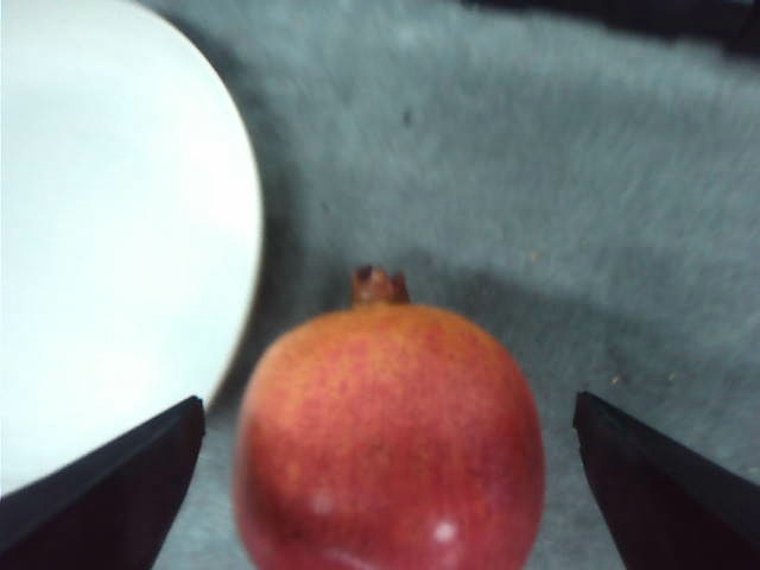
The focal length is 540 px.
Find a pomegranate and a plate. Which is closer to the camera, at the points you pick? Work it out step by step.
Pomegranate: at (388, 451), depth ≈ 10.3 cm
Plate: at (133, 192), depth ≈ 20.5 cm
Depths: 10.3 < 20.5
Closer: pomegranate
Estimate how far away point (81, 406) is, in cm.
19.4
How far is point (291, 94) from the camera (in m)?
0.202
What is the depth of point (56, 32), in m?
0.209
